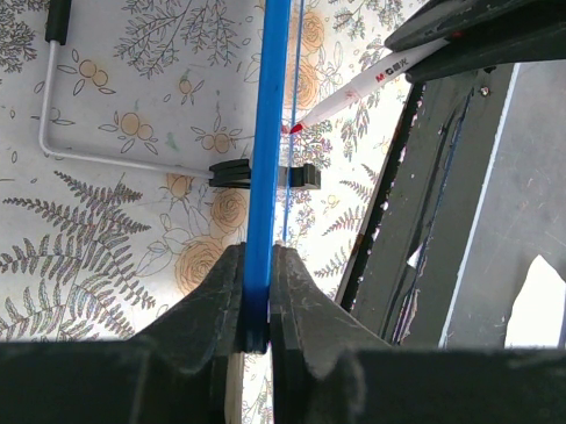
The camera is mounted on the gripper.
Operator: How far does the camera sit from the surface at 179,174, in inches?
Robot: I'd say 11.7 in.
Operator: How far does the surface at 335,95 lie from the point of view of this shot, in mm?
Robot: I'd say 224 mm.
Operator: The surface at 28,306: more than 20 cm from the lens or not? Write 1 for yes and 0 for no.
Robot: 1
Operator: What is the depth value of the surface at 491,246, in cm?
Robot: I'd say 51.2 cm.
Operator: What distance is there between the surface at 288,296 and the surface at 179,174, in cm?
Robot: It's about 21.1 cm.
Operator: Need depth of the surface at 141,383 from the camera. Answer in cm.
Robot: It's roughly 3.3 cm from the lens.
